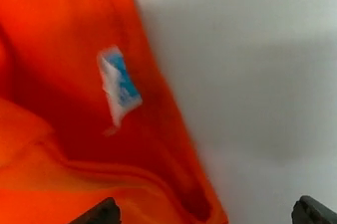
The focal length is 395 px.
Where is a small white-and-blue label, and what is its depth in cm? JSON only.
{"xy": [117, 84], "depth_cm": 14.5}
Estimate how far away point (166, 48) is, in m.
0.144
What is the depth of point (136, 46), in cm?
14.2
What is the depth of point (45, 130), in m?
0.153
